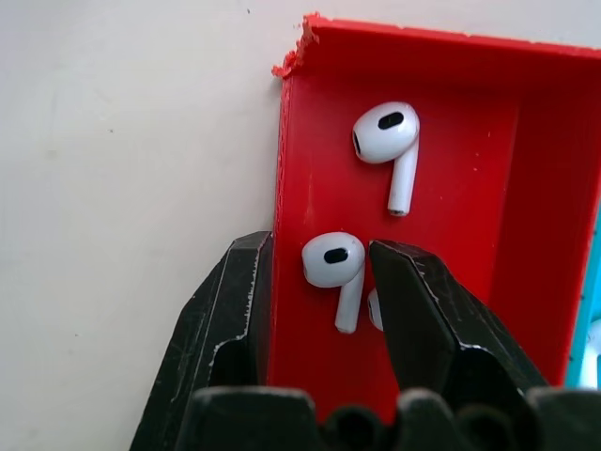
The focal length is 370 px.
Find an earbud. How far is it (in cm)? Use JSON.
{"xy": [387, 132], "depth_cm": 9.5}
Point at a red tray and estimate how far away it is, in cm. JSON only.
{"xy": [503, 206], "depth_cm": 11.3}
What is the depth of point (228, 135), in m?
0.103
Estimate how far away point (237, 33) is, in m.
0.100
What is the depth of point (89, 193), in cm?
10.2
